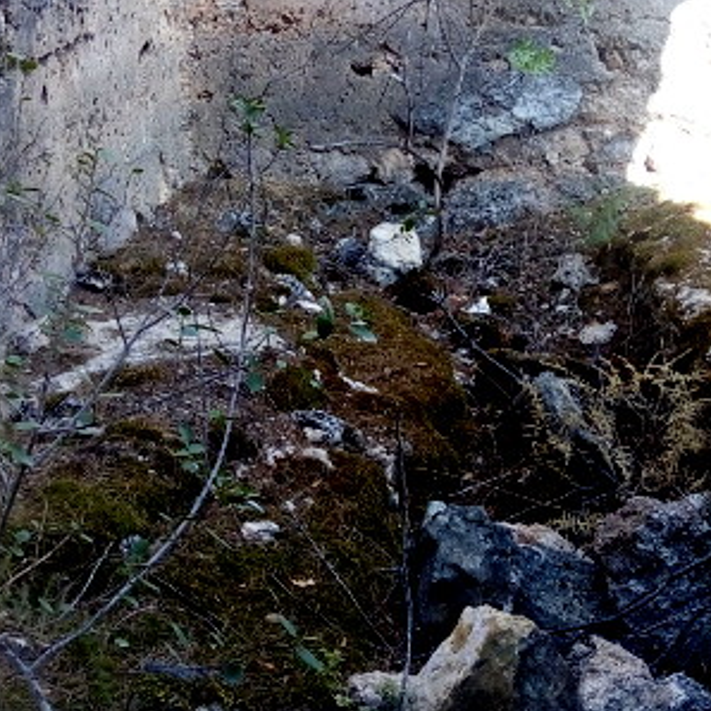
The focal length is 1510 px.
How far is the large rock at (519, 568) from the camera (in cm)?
282.4
